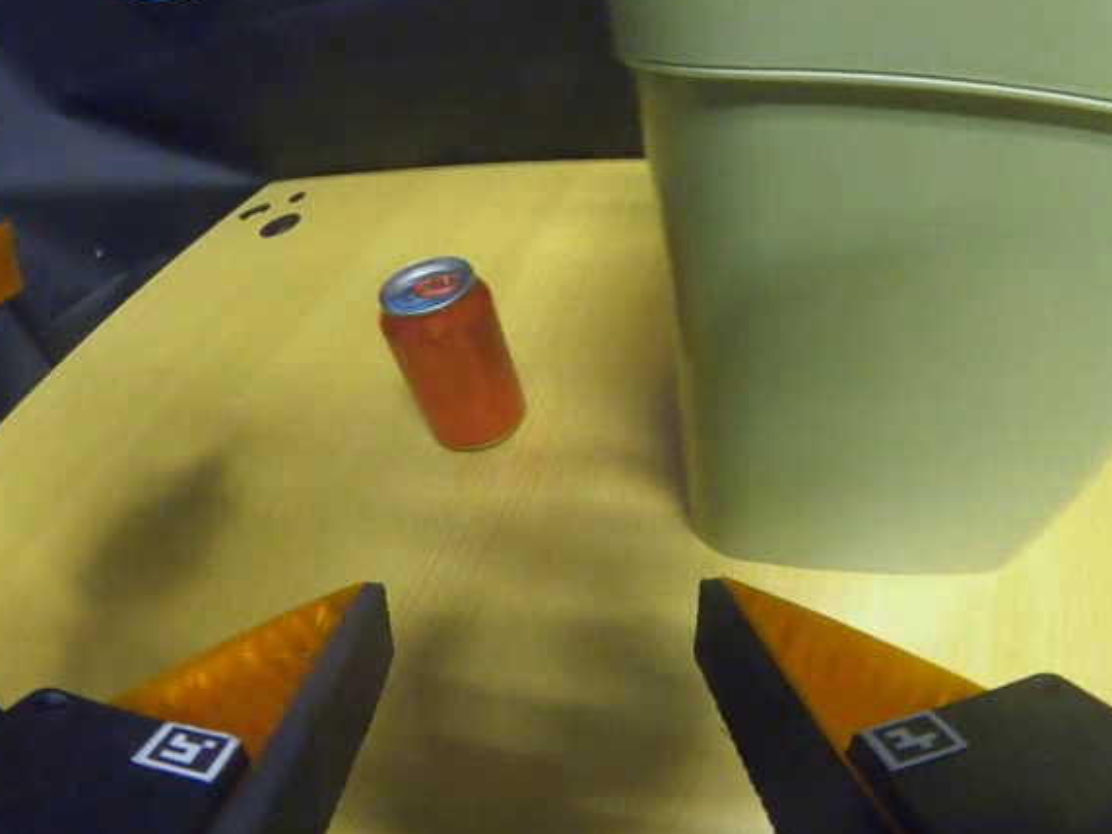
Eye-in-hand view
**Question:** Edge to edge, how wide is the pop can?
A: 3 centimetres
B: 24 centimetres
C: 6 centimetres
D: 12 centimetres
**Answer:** C

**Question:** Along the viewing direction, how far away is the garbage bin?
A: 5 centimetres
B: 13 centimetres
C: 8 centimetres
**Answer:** B

